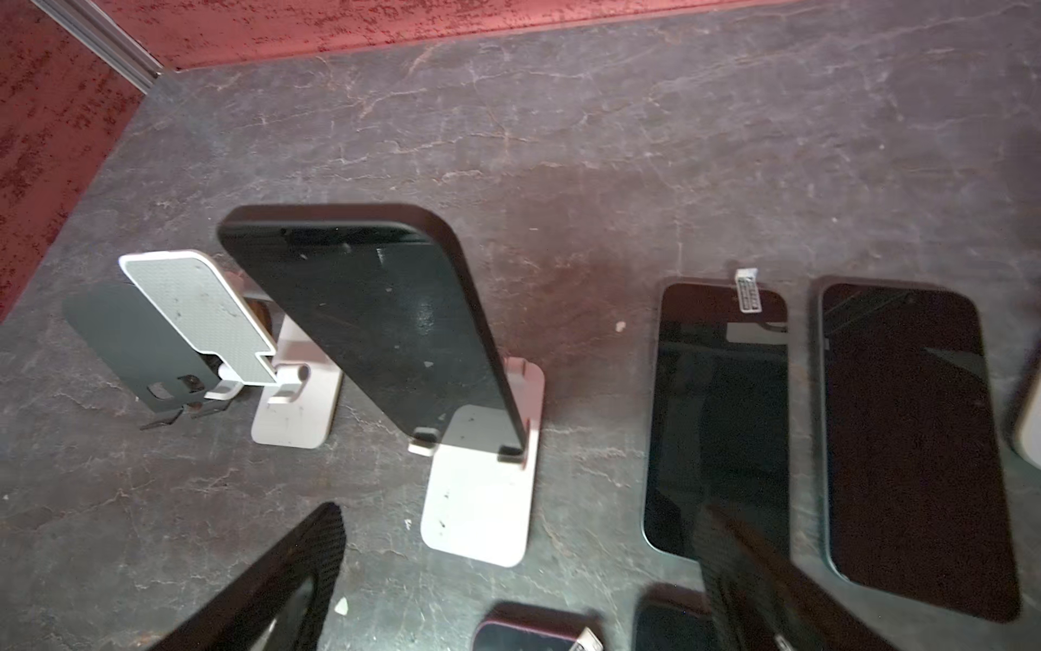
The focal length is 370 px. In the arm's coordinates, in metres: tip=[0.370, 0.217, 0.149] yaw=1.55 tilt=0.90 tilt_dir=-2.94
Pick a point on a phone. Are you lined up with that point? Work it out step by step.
Phone: at (383, 321)
Where the gripper would land if lowered straight down: (573, 500)
Gap right in the picture ≈ -0.039 m
Gap up in the picture ≈ 0.054 m
Picture right, in the arm's axes = (cos(yaw), sin(yaw)) = (cos(1.55), sin(1.55)) = (0.021, 1.000)
Picture up, in the arm's axes = (-sin(yaw), cos(yaw)) = (-1.000, 0.021)
Move = gap right * picture right + gap up * picture up = -0.039 * (0.021, 1.000) + 0.054 * (-1.000, 0.021) = (-0.055, -0.038) m
New position = tip + move = (0.370, 0.217) + (-0.055, -0.038) = (0.315, 0.179) m
Length of the move = sqrt((-0.055)^2 + (-0.038)^2) = 0.067 m
Lined up (within 0.02 m)? 0.067 >= 0.02, so no
